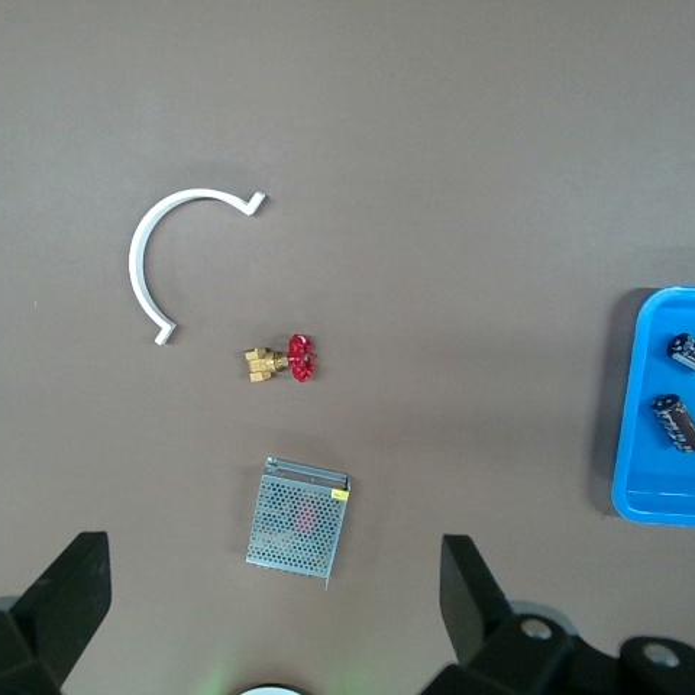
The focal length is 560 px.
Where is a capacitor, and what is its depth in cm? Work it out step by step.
Location: (679, 423)
Opposite edges: (662, 396), (694, 451)
Span in pixels = √((694 − 662)² + (451 − 396)²) = 64 px
True span ≈ 6.9 cm
Depth = focal length × true span ÷ span in pixels = 560 × 6.9 ÷ 64 = 60.4 cm
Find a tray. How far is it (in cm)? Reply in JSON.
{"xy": [646, 435], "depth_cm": 63.3}
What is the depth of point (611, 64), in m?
0.575
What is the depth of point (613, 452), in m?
0.643
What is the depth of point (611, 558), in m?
0.663
